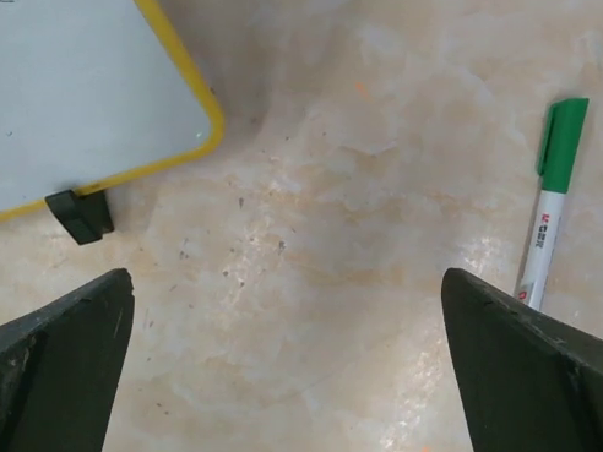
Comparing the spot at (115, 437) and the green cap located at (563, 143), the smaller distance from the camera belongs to the green cap located at (563, 143).
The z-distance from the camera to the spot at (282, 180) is 261 mm.
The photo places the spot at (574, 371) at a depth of 80 mm.
